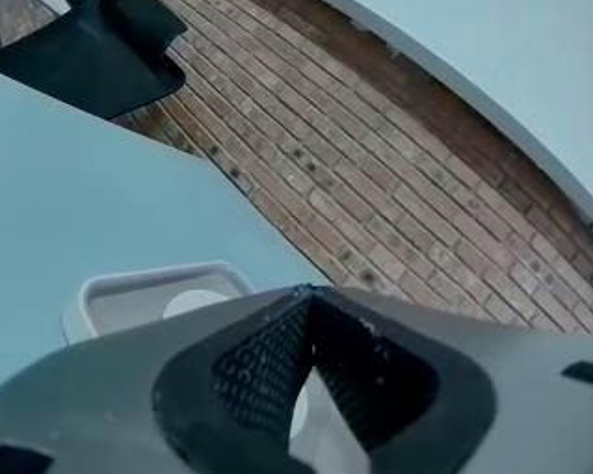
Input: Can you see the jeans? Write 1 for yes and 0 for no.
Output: 0
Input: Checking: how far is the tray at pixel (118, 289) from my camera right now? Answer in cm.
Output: 21.8 centimeters
